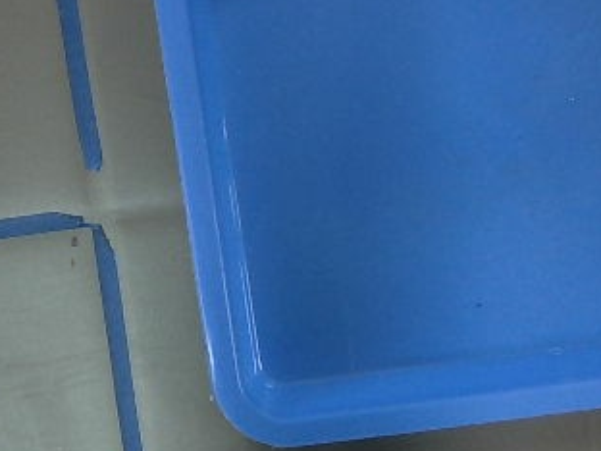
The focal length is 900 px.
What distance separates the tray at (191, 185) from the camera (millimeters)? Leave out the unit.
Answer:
415
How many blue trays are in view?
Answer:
One
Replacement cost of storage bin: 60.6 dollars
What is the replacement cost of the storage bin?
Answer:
60.6 dollars
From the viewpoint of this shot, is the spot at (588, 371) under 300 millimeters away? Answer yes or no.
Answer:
No.
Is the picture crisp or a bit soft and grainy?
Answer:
A bit soft and grainy
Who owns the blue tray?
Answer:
Can't tell from the photo
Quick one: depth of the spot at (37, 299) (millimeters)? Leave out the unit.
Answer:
451
